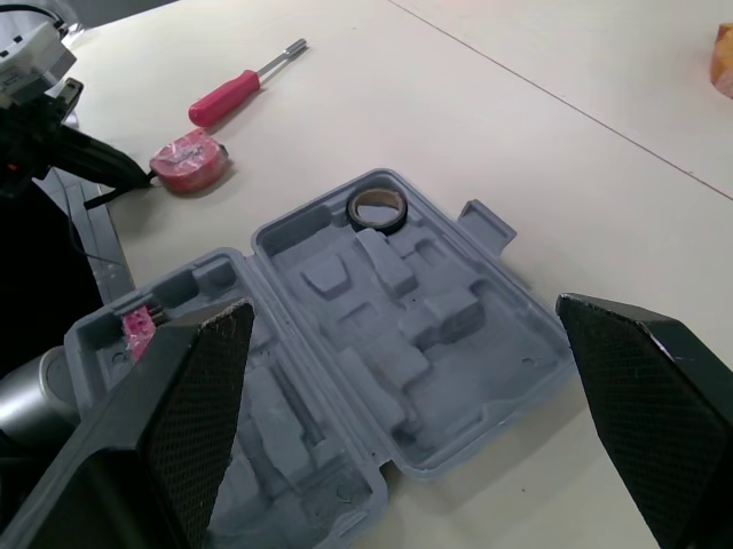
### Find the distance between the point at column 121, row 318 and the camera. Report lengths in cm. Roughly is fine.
29

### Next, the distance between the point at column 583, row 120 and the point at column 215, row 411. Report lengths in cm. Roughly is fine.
40

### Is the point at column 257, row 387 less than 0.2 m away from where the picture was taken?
Nope

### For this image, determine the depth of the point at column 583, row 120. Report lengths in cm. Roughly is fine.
38

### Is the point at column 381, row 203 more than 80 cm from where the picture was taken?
Nope

